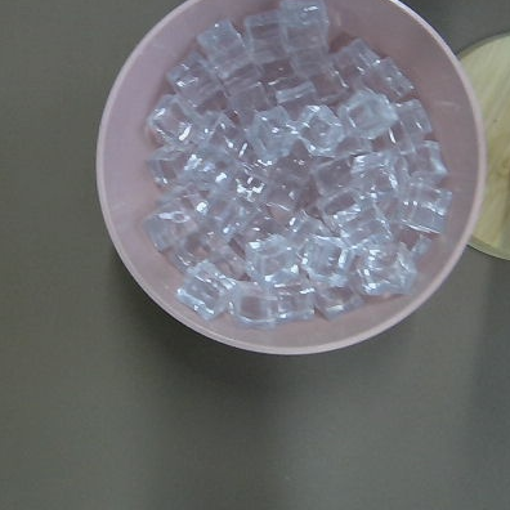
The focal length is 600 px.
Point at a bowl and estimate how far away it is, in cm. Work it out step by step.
Position in the image: (365, 13)
Edges: (97, 162), (484, 162)
Span in the image = 484 − 97 = 387 px
Real span ≈ 19.9 cm
Depth = focal length × real span / span in the image = 600 × 19.9 / 387 = 30.9 cm
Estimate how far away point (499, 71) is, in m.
0.389
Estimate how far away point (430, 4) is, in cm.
40.7
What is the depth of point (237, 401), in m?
0.397
